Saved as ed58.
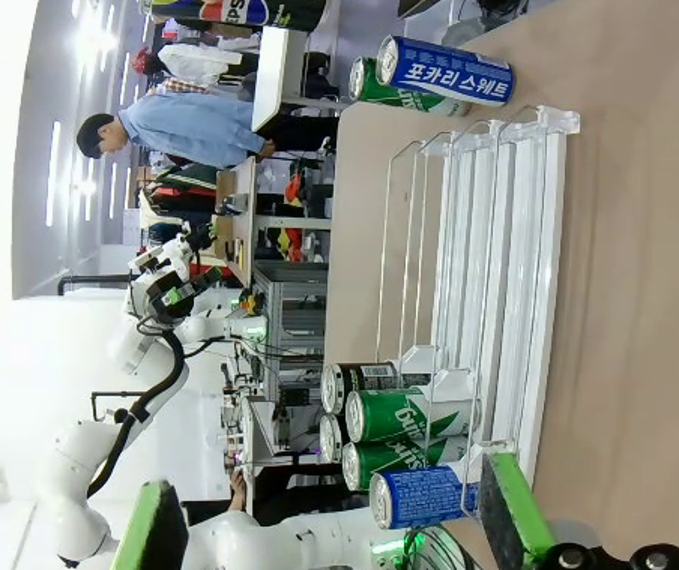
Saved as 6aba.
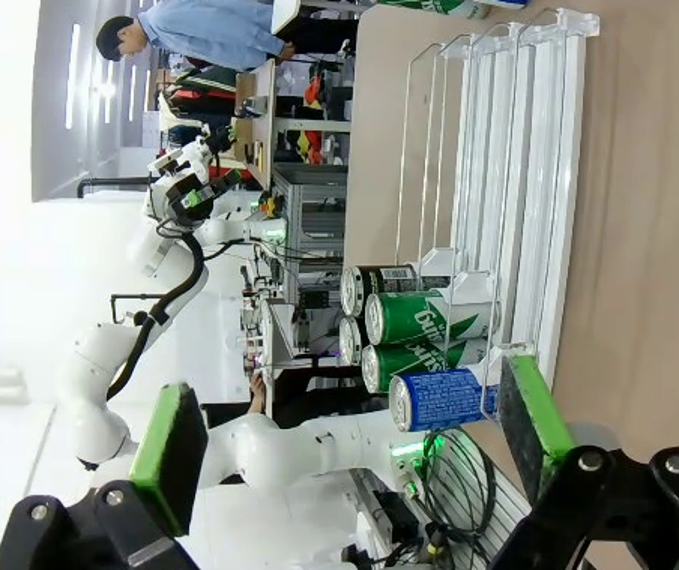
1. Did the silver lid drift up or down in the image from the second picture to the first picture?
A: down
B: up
A
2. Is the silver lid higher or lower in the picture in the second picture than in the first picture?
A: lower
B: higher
B
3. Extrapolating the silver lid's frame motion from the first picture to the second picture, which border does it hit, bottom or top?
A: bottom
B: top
B
